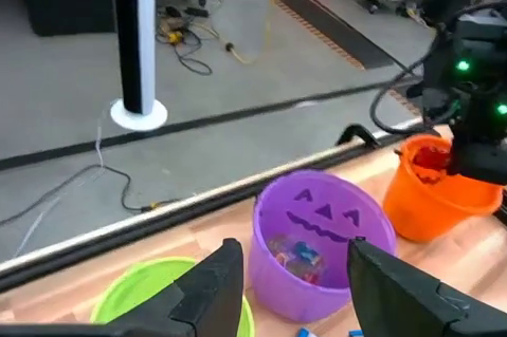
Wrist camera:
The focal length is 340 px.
Input: How big a vertical shift, in the end effector's frame, aims the gripper at the green bucket @ (148, 276) (centimeters)? Round it.
Output: down by 15
Input: Question for the scene: gripper goes 90cm ahead in its facing direction — is the purple bucket @ (315, 209) still beyond it?
Output: no
Input: What's the approach-axis offset to the green bucket @ (148, 276) from the fingertips (centimeters)? Round it.
Output: 21
Input: For alignment with the green bucket @ (148, 276), what lateral step should the arm take (centimeters)? Round it.
Output: left by 13
Input: lateral delta fingertips to the purple bucket @ (315, 209)
Measure in centimeters. Round it.
Output: right by 6
